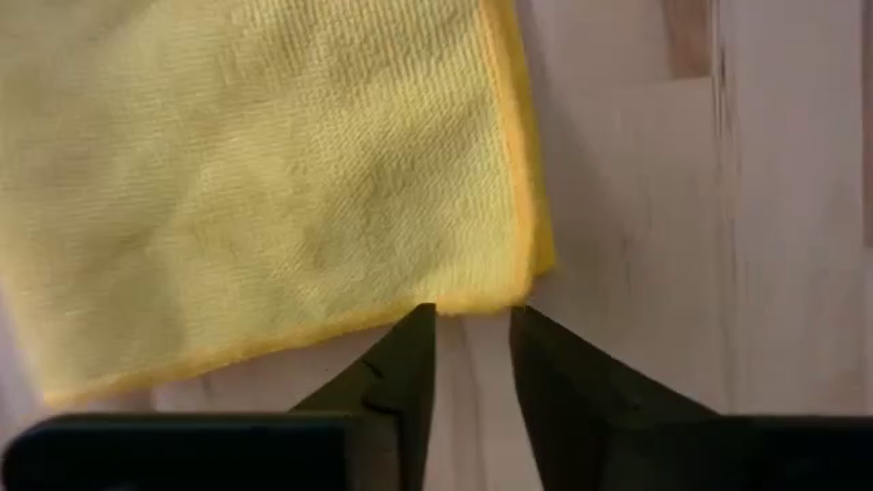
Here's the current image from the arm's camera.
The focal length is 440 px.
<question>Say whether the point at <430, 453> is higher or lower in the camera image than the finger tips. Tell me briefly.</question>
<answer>The point at <430, 453> is lower in the camera image.</answer>
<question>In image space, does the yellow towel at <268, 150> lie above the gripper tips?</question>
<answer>Yes.</answer>
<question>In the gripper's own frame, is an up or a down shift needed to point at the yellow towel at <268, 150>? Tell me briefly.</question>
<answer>Move the gripper up.</answer>
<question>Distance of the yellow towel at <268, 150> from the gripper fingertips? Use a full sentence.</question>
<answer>The yellow towel at <268, 150> sits 7.3 centimetres from the gripper's fingertips.</answer>
